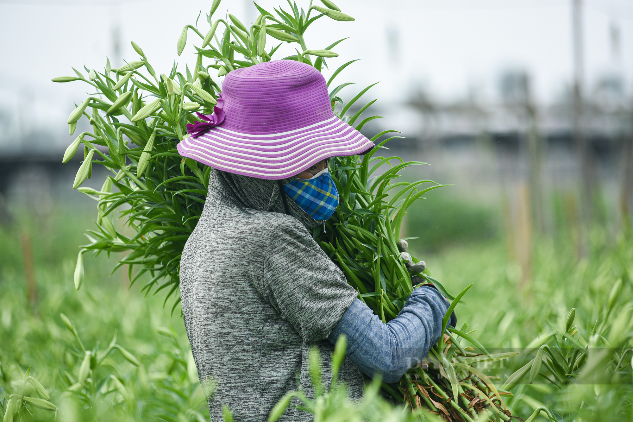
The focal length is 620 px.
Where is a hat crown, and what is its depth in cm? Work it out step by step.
Pixel: (274, 98)
Endpoints: (224, 103), (328, 94)
Apparent size = √((328 - 224)² + (103 - 94)²) = 104 px
Real size ≈ 20.2 cm
Distance = focal length × real size / apparent size = 620 × 20.2 / 104 = 120.4 cm
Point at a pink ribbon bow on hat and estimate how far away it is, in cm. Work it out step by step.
Pixel: (209, 119)
Endpoints: (190, 134), (223, 106)
Apparent size = √((223 - 190)² + (134 - 106)²) = 43 px
Real size ≈ 8.9 cm
Distance = focal length × real size / apparent size = 620 × 8.9 / 43 = 128.3 cm
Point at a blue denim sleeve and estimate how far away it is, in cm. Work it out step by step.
Pixel: (393, 334)
Endpoints: (347, 351), (447, 308)
Apparent size = √((447 - 347)² + (351 - 308)²) = 109 px
Real size ≈ 20.3 cm
Distance = focal length × real size / apparent size = 620 × 20.3 / 109 = 115.5 cm
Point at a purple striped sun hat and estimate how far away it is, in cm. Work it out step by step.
Pixel: (271, 123)
Endpoints: (178, 144), (371, 142)
Apparent size = √((371 - 178)² + (144 - 142)²) = 193 px
Real size ≈ 37.4 cm
Distance = focal length × real size / apparent size = 620 × 37.4 / 193 = 120.1 cm
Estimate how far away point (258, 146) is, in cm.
117.2
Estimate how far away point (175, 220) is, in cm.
140.0
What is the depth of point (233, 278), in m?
1.133
